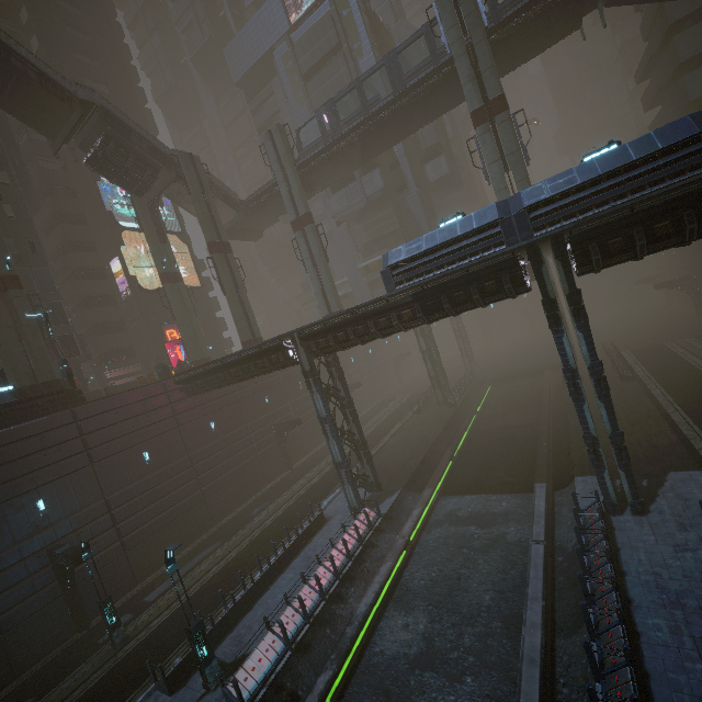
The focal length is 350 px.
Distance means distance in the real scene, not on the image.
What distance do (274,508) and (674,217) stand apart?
28128 millimetres

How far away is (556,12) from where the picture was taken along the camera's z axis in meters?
22.5

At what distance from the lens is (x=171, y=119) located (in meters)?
69.7

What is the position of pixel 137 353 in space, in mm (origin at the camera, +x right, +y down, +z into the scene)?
(-23705, 305, 39000)

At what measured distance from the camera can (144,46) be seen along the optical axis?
68250mm

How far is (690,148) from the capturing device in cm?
1096

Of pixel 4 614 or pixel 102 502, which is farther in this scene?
pixel 102 502

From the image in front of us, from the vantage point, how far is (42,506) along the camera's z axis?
19609 millimetres

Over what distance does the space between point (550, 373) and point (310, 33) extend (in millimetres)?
48154

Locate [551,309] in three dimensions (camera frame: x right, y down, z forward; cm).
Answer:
(822, -169, 1441)

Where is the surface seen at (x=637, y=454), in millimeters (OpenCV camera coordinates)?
(15182, 5486, 18578)

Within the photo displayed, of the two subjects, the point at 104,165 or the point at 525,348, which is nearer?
the point at 104,165

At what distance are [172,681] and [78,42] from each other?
5836cm

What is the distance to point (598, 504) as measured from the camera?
46.7ft

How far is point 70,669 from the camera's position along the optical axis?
16.7 m

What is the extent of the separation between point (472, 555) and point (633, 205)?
16.2 metres

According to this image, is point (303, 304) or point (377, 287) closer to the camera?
point (377, 287)

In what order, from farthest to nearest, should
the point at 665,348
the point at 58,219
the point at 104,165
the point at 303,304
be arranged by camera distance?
the point at 303,304 > the point at 58,219 > the point at 665,348 > the point at 104,165

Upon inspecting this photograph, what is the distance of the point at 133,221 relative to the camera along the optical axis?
38.8 m

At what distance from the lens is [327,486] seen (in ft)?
91.2

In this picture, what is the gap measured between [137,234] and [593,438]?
44.7 metres

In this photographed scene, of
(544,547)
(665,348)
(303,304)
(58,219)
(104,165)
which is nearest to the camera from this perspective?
(544,547)

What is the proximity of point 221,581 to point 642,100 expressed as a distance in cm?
5722
